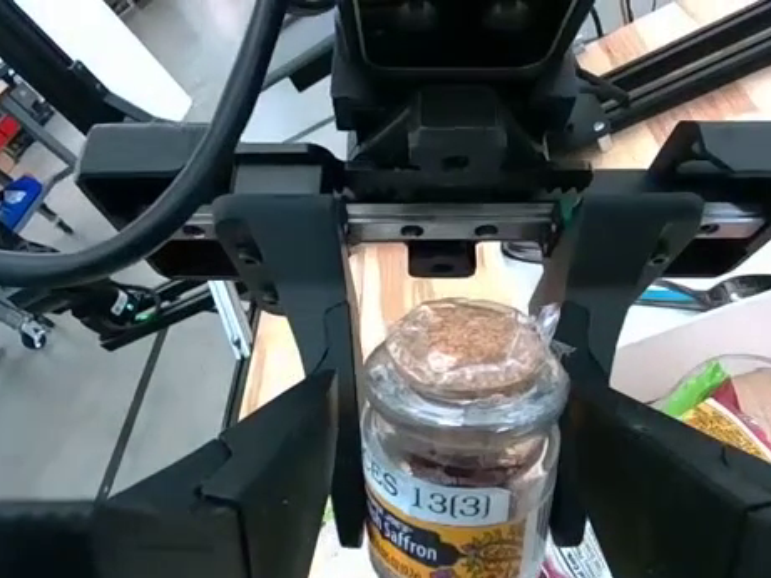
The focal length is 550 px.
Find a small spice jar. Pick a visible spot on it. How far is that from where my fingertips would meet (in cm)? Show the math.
Where the fingertips would meet: at (455, 396), depth ≈ 10.9 cm
Small spice jar: at (465, 378), depth ≈ 9.2 cm
Forward = object depth - fingertip depth = 9.2 - 10.9 = -1.7 cm
Right of the fingertips ≈ 0.0 cm
Down from the fingertips ≈ -0.6 cm
Total distance = √(forward² + right² + down²) = √((-1.7)² + 0.0² + (-0.6)²) = 1.8 cm
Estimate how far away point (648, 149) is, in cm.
48.8
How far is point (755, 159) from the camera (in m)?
0.12
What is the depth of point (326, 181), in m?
0.14
